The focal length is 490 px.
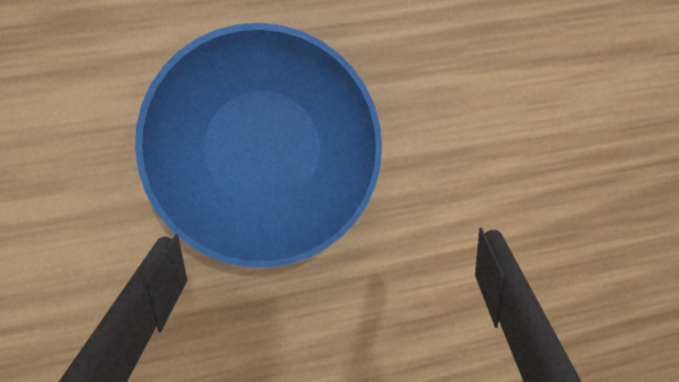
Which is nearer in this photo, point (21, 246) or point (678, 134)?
point (21, 246)

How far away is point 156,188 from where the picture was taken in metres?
0.22

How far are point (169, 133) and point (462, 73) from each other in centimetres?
15.7

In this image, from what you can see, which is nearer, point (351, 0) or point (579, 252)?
point (351, 0)

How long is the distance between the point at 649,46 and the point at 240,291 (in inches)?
10.71

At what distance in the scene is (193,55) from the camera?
0.22 metres

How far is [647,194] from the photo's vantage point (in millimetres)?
293

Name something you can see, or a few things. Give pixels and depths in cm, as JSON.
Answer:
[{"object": "bowl", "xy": [258, 144], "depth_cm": 25.2}]

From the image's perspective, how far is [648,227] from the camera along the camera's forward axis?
0.29 m

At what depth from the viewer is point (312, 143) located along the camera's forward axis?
0.26 meters

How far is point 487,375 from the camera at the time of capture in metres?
0.28

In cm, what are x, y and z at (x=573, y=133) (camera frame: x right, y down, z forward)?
(13.5, -3.3, 28.3)

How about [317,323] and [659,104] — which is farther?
[659,104]

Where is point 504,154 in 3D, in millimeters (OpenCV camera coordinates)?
(93, -21, 277)

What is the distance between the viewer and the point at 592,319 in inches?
11.52

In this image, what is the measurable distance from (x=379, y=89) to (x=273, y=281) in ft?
0.39

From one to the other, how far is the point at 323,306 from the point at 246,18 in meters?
0.16

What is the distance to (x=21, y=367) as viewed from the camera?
0.24m
